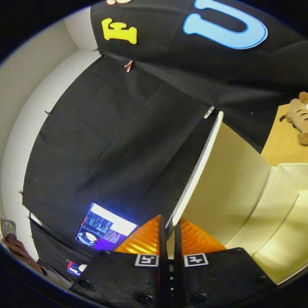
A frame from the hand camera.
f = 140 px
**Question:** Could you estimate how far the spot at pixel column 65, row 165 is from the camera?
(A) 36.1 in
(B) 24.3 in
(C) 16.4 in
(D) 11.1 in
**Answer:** A

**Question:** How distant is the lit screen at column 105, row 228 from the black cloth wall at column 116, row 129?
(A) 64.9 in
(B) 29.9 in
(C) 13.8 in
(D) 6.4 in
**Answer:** B

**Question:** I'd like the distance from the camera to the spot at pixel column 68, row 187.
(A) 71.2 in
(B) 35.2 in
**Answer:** B

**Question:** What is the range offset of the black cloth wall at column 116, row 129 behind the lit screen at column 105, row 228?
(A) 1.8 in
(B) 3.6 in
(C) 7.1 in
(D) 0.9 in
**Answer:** C

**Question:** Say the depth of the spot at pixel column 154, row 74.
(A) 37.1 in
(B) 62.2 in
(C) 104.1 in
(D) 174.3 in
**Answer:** A

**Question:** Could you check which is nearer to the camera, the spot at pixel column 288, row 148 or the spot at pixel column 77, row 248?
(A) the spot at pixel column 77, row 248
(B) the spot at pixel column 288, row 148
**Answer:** B

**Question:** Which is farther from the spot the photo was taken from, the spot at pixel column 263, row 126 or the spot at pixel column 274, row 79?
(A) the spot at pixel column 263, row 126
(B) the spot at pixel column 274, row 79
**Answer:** A

